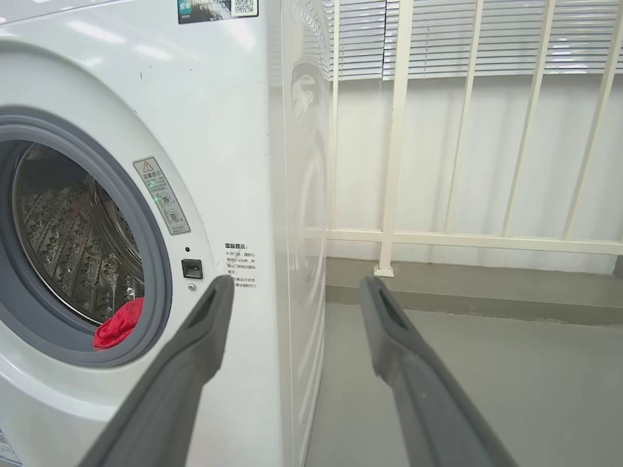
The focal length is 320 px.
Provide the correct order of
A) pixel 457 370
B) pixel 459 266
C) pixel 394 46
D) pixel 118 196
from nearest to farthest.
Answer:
pixel 118 196
pixel 457 370
pixel 394 46
pixel 459 266

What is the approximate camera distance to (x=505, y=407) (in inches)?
29.63

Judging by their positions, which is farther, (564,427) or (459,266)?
(459,266)

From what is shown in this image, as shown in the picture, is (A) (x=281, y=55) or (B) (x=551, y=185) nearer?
(A) (x=281, y=55)

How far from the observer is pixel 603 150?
3.724 ft

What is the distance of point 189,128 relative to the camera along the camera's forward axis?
280 millimetres

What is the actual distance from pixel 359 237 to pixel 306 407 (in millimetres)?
811

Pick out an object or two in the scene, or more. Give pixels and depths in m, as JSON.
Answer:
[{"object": "white railing", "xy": [494, 239], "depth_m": 1.207}]

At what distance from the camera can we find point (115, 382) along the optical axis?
41.7cm

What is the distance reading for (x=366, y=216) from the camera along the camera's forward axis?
132.8 cm

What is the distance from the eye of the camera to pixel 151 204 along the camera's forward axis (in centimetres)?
32.8

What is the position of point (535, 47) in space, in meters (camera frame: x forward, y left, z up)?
(1.048, -0.686, 0.570)

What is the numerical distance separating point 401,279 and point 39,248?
1124 millimetres

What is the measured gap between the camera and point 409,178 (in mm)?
1287

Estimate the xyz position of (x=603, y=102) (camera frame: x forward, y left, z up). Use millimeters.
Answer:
(1016, -874, 392)

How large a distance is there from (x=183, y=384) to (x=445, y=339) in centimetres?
109.0

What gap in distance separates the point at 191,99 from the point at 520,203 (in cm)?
128.5

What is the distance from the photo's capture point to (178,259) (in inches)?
13.44
